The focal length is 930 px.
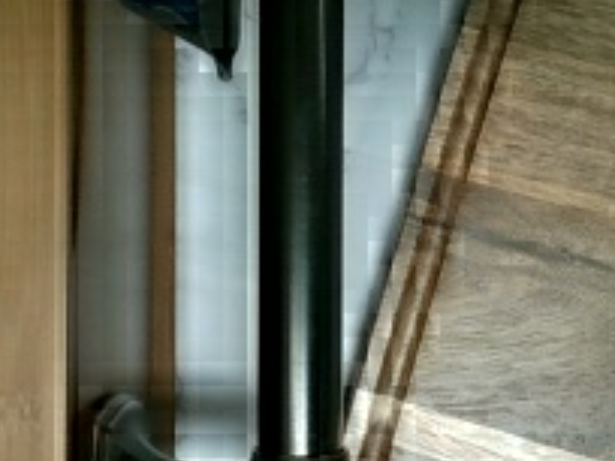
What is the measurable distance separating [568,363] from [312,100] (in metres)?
0.124

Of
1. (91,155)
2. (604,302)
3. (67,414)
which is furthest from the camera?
(604,302)

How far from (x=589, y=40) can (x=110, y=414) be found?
0.607 feet

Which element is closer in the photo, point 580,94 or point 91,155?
point 91,155

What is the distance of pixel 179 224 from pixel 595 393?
14.3cm

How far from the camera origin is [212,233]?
0.307 m

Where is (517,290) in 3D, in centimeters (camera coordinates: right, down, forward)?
(6.5, 1.9, 29.3)

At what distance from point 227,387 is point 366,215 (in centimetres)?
7.3

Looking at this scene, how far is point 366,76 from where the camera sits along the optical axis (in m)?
0.310

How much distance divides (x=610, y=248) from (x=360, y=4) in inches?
4.44

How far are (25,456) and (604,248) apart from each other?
0.188 m

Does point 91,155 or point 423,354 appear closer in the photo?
point 91,155

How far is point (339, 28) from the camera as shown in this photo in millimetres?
234

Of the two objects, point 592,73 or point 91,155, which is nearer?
point 91,155

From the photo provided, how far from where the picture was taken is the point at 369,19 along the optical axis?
0.312 m

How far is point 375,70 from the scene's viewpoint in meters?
0.310

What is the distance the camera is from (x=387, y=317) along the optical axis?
0.963ft

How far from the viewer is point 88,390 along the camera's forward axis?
0.210m

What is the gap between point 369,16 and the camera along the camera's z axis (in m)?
0.312

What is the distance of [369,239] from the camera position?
30.5 centimetres

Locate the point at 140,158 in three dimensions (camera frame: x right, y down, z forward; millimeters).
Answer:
(-49, -21, 271)

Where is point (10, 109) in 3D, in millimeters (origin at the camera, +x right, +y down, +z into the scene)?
(-60, -24, 186)

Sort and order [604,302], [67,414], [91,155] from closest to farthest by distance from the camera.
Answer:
[67,414] → [91,155] → [604,302]
